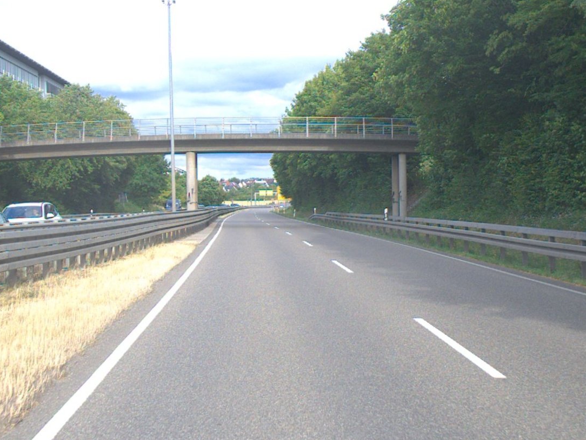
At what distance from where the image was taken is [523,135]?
33.5 metres

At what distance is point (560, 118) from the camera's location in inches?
1156

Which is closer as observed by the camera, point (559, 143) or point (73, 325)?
point (73, 325)

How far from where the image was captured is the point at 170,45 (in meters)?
43.0

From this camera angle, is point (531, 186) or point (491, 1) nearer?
point (491, 1)

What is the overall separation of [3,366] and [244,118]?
49.3 metres

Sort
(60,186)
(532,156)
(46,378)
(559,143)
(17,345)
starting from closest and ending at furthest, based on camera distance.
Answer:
(46,378)
(17,345)
(559,143)
(532,156)
(60,186)

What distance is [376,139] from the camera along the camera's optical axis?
55.9m

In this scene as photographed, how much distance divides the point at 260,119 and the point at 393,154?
1012 cm

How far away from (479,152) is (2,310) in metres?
36.8

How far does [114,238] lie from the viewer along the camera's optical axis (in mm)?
23083

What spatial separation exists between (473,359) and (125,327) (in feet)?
14.5

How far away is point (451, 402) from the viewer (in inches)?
270

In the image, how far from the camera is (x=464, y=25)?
107 ft

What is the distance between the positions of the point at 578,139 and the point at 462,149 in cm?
1691

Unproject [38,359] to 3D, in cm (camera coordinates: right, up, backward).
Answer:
(-233, -122, -799)

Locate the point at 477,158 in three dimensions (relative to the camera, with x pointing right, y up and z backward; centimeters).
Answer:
(935, 297, -4431)

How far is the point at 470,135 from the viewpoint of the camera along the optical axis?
4707 centimetres

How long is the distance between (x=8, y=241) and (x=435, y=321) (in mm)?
7639

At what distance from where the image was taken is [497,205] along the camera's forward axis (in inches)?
1538

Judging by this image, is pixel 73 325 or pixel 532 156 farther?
pixel 532 156

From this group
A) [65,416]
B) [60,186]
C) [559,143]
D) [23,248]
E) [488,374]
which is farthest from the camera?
[60,186]

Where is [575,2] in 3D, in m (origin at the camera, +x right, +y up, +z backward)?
(5.83, 4.27, -18.01)
